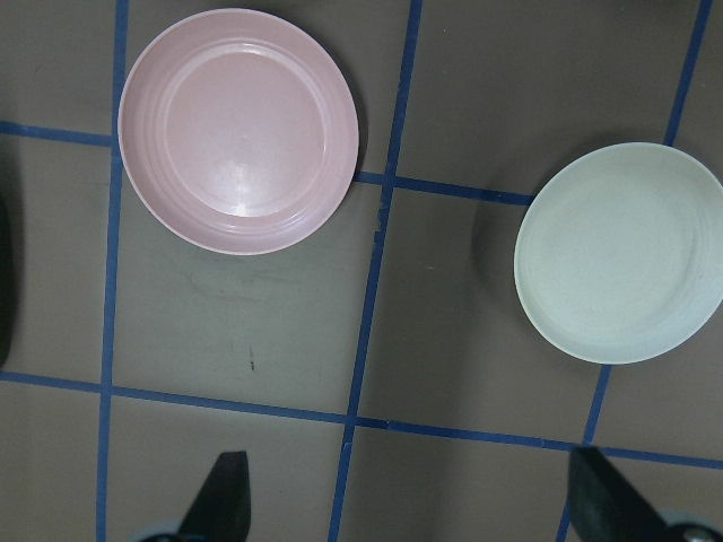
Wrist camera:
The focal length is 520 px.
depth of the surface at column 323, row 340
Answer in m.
0.507 meters

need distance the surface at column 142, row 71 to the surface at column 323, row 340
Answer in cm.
28.3 centimeters

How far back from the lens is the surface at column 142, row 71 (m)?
0.432 meters

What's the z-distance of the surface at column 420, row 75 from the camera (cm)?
45.5 centimeters

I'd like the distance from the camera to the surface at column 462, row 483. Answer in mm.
544 millimeters

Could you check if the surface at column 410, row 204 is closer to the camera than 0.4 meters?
No

